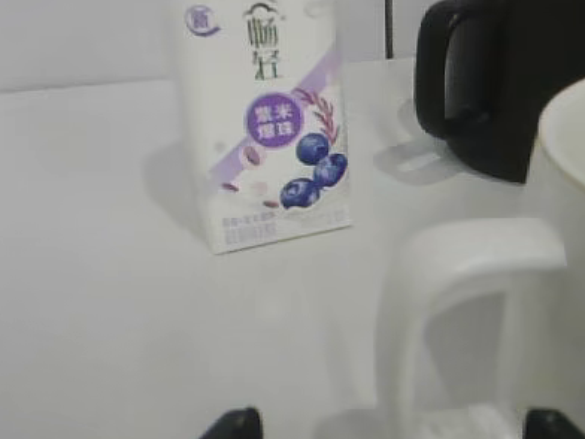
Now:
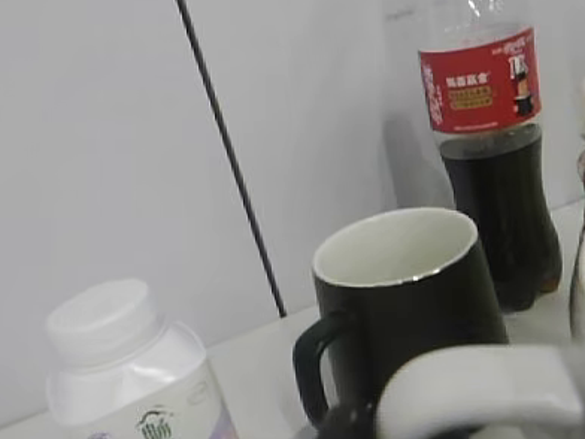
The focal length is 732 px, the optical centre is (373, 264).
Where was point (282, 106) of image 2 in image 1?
out of view
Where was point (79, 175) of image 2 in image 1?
out of view
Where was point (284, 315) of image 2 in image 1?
[390, 57]
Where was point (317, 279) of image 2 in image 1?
out of view
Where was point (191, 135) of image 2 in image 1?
out of view
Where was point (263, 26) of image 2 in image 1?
out of view
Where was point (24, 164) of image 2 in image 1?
out of view
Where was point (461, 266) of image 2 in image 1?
out of view
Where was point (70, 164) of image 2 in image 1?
out of view
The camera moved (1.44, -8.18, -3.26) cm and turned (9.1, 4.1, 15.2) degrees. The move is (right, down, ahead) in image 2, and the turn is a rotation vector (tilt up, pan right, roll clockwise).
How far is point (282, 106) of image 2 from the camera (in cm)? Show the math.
In image 1: out of view, so can't triangulate
Estimated depth ≈ 44.5 cm
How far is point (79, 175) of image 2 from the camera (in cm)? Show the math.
In image 1: out of view, so can't triangulate
Estimated depth ≈ 41.4 cm
